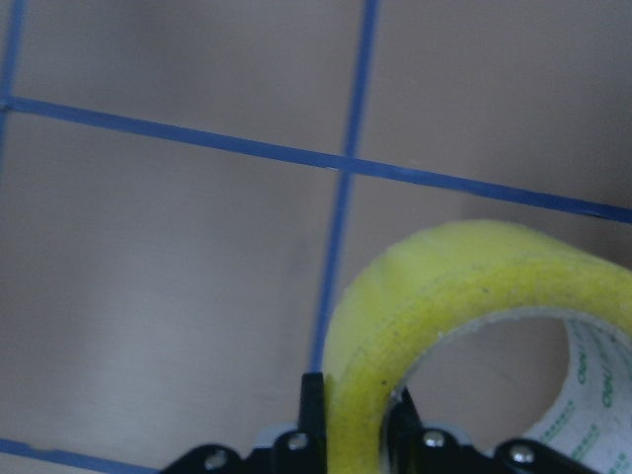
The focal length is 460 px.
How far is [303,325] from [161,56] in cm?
20.6

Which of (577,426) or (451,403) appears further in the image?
(451,403)

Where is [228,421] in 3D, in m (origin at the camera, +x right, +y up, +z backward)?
(-0.061, -0.127, -0.317)

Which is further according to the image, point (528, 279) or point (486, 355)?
point (486, 355)

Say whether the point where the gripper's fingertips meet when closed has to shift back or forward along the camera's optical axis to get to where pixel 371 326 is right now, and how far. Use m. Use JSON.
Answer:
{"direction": "back", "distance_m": 0.033}

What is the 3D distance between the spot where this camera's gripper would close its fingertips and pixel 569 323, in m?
0.087

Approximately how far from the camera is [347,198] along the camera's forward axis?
0.310 meters

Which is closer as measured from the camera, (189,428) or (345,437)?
(345,437)

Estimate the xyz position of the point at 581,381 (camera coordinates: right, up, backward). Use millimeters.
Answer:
(99, -54, -172)

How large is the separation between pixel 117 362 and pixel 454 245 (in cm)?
26.6

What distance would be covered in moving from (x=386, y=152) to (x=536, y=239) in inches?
7.39

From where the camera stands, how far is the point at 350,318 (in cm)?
14.6

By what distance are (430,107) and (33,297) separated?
0.989 ft

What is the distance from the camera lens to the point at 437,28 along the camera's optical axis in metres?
0.305

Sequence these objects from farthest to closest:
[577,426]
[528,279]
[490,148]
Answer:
1. [490,148]
2. [577,426]
3. [528,279]

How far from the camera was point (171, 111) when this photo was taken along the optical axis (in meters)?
0.310

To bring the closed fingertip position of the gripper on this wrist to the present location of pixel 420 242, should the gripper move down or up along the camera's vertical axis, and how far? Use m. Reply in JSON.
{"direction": "up", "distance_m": 0.056}

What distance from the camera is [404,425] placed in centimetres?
12.4

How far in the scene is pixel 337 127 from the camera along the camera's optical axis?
0.309 metres

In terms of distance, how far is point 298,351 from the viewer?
31.5 cm

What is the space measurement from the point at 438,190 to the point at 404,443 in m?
0.217

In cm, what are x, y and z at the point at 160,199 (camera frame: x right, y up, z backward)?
(-10.7, 2.6, -31.2)

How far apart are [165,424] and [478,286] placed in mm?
272

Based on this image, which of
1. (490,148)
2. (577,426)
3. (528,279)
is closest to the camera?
(528,279)

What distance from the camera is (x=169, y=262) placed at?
31.4 centimetres

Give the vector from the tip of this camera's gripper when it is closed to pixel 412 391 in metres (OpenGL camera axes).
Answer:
(0.053, -0.047, -0.154)

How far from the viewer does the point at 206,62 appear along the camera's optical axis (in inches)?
12.14
